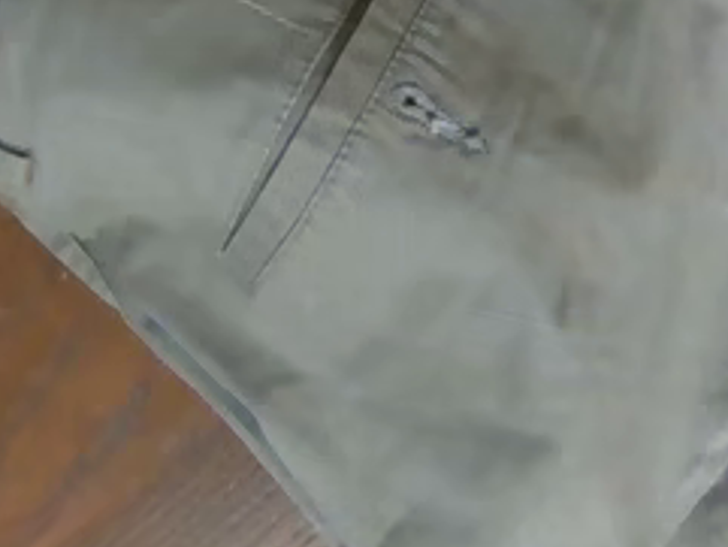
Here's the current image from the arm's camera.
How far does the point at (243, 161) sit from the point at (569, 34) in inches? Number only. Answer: 3.2
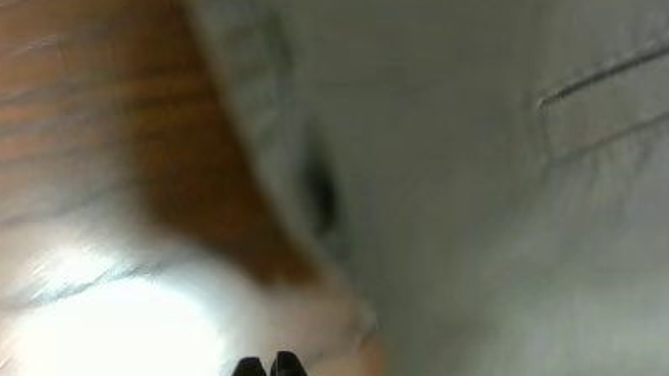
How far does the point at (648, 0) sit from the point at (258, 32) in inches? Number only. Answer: 3.0
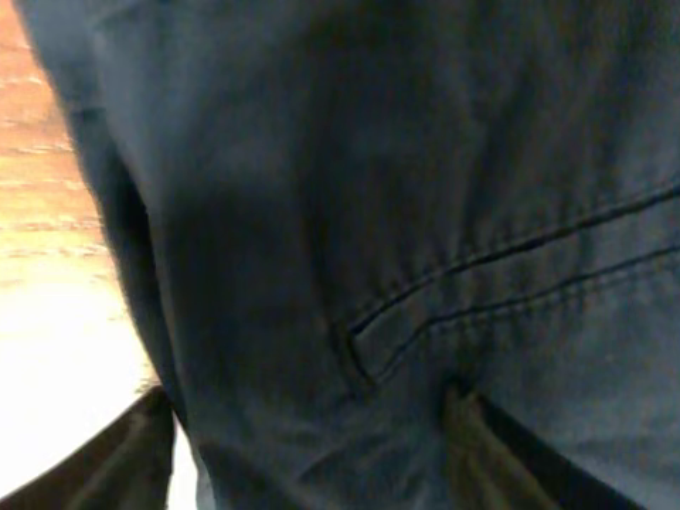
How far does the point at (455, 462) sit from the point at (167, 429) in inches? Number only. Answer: 2.2
